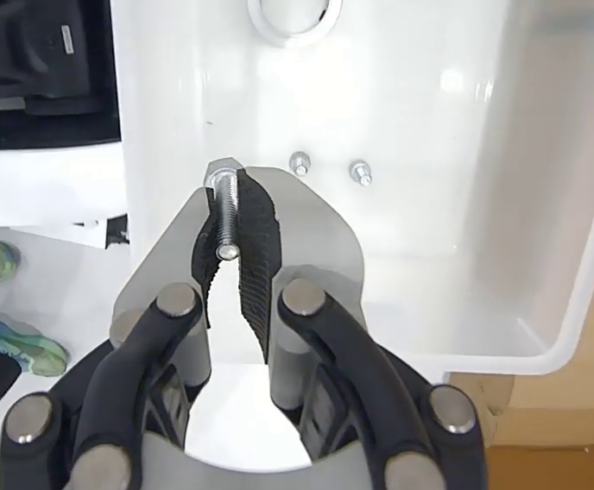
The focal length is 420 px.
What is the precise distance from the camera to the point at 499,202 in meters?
0.240

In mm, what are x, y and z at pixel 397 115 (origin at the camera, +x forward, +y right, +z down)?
(240, 57, -76)

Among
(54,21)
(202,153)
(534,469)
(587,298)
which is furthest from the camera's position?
(54,21)

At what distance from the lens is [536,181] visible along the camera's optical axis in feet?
0.675

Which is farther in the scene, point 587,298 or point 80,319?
point 80,319

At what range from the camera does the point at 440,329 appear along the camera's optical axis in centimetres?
21.9

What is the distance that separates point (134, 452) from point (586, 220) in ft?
0.614

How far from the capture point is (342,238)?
0.105 m

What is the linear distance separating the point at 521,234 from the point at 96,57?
0.605 m

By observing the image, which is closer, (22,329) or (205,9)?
(205,9)

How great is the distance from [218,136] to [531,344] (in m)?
0.198

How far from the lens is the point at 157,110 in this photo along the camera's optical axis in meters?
0.168

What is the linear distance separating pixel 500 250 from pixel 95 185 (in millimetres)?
565

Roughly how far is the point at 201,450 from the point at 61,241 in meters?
0.844

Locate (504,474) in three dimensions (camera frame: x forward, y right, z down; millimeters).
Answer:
(339, 157, 175)

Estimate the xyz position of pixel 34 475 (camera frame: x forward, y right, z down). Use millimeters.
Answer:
(63, -41, 36)

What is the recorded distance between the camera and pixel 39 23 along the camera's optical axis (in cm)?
52.0

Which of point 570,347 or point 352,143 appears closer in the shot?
point 570,347

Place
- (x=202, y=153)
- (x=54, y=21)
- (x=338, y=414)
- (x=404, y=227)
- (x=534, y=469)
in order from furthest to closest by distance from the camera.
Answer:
(x=54, y=21), (x=534, y=469), (x=404, y=227), (x=202, y=153), (x=338, y=414)

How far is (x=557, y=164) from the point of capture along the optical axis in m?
0.191

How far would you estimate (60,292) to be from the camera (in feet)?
3.511

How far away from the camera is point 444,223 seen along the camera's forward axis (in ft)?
0.891

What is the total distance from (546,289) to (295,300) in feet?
0.538
